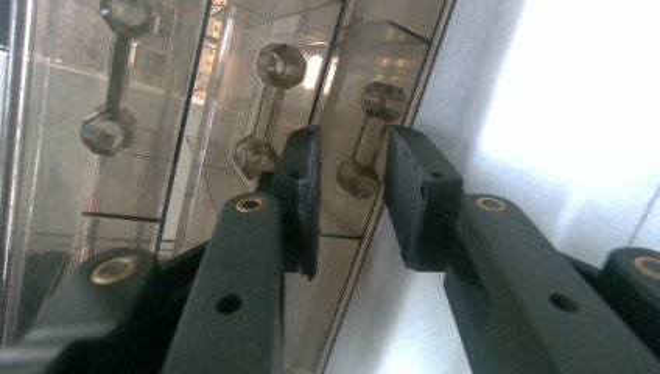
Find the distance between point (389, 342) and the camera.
The picture puts point (389, 342) at a depth of 113 mm.
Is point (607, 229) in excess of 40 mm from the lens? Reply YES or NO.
YES
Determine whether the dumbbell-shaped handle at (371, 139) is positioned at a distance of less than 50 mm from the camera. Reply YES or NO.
NO
